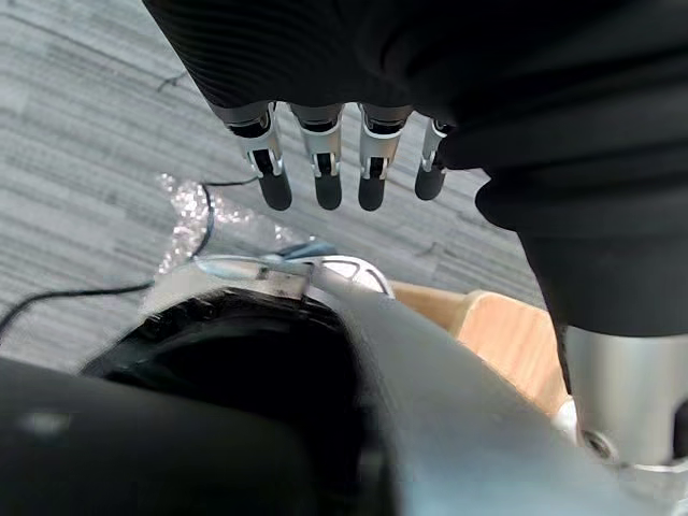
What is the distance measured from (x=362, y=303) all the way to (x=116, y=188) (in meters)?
0.777

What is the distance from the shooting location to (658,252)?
6.7 cm

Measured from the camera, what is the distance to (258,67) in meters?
0.079

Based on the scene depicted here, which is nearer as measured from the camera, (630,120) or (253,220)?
(630,120)

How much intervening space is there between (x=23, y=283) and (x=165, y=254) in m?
0.298

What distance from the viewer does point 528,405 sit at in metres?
0.086

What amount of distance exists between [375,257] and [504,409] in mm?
701

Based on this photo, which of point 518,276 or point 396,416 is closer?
point 396,416

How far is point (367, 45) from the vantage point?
6.2cm

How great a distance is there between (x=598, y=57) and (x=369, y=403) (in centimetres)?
7.8

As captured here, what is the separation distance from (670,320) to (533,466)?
45 mm

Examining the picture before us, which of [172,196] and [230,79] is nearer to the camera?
[230,79]

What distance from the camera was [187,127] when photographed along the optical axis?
689 mm

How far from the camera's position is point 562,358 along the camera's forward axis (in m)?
0.098

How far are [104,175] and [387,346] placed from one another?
2.681ft

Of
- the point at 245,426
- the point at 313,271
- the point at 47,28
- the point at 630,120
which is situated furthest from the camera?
the point at 47,28

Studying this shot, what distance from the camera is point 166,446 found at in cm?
6.0

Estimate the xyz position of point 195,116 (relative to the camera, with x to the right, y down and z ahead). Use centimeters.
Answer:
(-33.4, -32.0, 68.9)

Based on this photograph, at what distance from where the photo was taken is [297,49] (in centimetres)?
7.2

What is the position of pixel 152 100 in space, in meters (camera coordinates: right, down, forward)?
(-0.418, -0.348, 0.677)

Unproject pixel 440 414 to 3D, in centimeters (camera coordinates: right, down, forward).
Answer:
(2.0, 3.4, 7.6)

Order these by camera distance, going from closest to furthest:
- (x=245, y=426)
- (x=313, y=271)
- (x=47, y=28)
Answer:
1. (x=245, y=426)
2. (x=313, y=271)
3. (x=47, y=28)

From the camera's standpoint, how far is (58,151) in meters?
0.667
